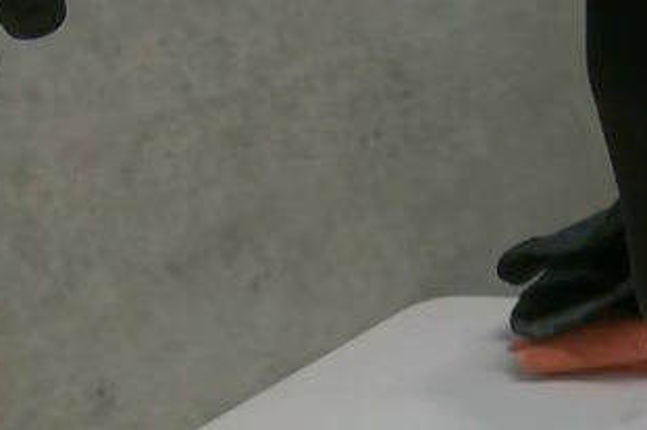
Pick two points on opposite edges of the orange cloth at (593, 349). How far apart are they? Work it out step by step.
Physical size ≈ 4.0 cm
Edge pixels: (593, 323), (594, 373)
Apparent size = √((594 - 593)² + (373 - 323)²) = 50 px
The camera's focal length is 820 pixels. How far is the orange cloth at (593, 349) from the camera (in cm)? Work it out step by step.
Depth = focal length × physical size / apparent size = 820 × 4.0 / 50 = 65.6 cm
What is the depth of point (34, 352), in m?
0.708
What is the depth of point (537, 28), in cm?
117.4
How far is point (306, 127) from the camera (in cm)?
90.4
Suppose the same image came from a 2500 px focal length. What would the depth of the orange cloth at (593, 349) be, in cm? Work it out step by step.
Depth = focal length × physical size / apparent size = 2500 × 4.0 / 50 = 200.0 cm
